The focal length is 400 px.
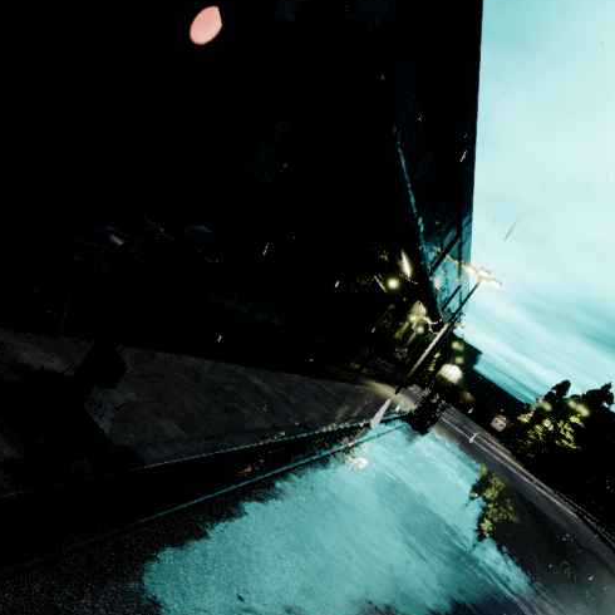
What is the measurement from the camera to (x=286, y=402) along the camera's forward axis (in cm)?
871

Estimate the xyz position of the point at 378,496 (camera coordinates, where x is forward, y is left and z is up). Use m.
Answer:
(7.72, -1.41, -3.81)

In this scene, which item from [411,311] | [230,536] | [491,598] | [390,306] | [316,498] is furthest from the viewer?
[411,311]

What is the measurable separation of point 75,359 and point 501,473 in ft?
97.5

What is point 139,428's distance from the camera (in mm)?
4169

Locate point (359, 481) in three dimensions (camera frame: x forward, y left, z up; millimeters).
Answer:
(7835, -1050, -3559)

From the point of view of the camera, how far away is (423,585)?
5511 mm

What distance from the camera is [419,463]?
1308cm

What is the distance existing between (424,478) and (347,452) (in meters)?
3.96

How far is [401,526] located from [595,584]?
11.7 metres

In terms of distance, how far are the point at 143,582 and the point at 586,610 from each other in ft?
39.6

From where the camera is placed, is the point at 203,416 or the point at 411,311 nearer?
the point at 203,416

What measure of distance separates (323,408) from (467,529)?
459 cm

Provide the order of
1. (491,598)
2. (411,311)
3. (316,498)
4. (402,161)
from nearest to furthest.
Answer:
(316,498) < (491,598) < (402,161) < (411,311)

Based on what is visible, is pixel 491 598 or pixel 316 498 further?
pixel 491 598

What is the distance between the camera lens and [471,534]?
370 inches

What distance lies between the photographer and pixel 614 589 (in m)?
14.6

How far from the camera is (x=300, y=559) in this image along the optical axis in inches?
168

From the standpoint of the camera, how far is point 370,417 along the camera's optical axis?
13419 mm

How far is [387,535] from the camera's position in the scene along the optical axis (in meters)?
6.30

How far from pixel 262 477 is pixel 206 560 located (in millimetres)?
1956

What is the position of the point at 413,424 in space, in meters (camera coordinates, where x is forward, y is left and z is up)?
(19.20, -5.14, -5.84)
